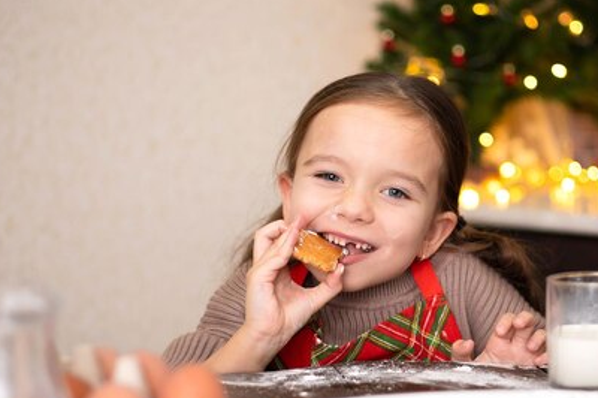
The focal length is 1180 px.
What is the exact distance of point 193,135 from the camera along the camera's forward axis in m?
2.81

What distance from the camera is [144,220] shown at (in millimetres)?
2739

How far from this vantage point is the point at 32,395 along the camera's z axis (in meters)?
0.75

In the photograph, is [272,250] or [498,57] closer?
[272,250]

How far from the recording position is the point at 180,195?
2.80 meters

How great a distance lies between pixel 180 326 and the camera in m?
2.83

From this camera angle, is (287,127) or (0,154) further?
(287,127)

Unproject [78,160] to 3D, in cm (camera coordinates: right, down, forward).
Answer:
(-48, -8, 259)

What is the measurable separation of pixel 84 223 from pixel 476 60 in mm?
1037

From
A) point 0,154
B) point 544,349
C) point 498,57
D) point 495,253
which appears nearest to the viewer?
point 544,349

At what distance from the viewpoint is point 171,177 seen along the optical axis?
2777 mm

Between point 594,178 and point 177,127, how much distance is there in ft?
3.66

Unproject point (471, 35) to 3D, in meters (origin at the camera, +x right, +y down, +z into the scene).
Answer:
(0.43, -0.41, 2.94)

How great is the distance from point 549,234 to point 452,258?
0.88 metres

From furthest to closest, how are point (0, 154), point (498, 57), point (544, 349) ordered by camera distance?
1. point (498, 57)
2. point (0, 154)
3. point (544, 349)

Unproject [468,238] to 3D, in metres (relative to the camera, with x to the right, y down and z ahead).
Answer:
(0.26, 0.06, 1.80)

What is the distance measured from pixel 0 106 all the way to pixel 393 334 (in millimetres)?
1219

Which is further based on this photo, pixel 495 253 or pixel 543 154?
pixel 543 154

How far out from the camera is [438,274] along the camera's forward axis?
66.2 inches

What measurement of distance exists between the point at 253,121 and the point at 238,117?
5 centimetres

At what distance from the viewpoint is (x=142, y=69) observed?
2.70 metres

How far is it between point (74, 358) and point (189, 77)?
1927 millimetres

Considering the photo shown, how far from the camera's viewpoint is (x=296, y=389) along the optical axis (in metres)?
1.11
